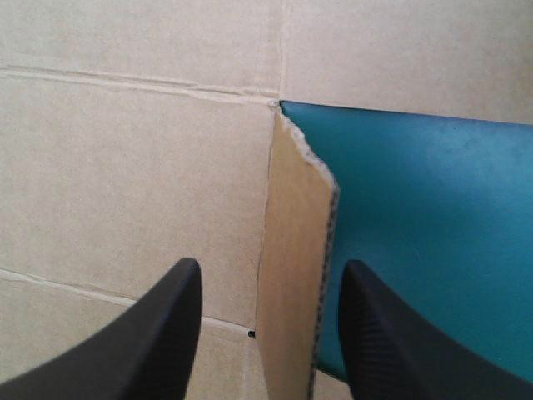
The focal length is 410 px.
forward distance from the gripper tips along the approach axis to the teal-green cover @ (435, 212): 4 cm.
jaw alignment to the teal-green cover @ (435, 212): Right: 6 cm / up: 1 cm.
